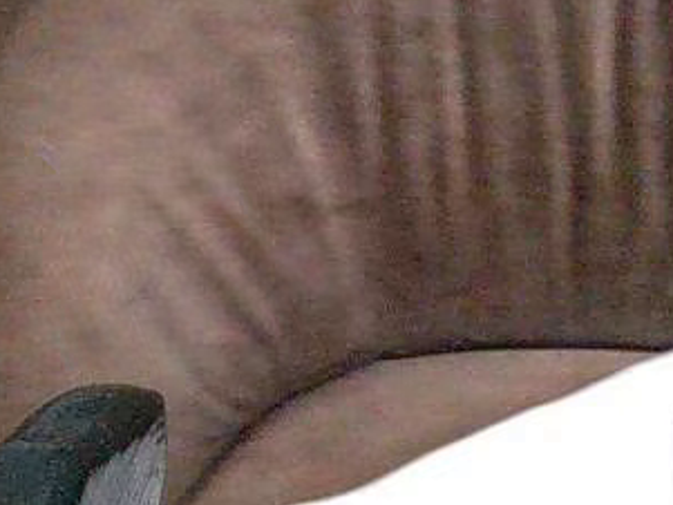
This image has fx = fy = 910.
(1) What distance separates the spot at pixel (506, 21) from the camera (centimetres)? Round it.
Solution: 59 cm
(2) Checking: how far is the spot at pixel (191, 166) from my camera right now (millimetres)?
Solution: 551 mm
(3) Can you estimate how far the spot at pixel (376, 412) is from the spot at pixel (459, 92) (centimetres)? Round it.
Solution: 23 cm
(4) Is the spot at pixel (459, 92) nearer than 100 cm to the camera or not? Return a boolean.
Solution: True
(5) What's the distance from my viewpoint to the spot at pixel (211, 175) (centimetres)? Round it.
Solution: 56 cm
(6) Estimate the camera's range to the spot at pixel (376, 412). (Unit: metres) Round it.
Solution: 0.64 m
